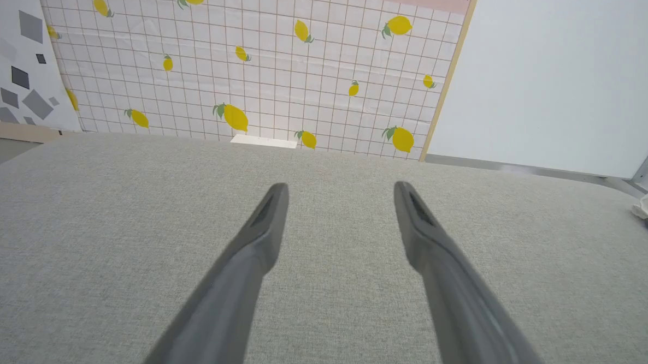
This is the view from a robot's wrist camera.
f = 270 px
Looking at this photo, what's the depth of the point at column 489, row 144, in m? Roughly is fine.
1.09 metres
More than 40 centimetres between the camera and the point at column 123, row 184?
No
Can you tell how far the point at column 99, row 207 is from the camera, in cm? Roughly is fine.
28 centimetres
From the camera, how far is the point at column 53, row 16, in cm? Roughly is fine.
73 centimetres
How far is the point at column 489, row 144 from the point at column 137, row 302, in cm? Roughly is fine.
124 centimetres
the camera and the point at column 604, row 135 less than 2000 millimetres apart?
Yes
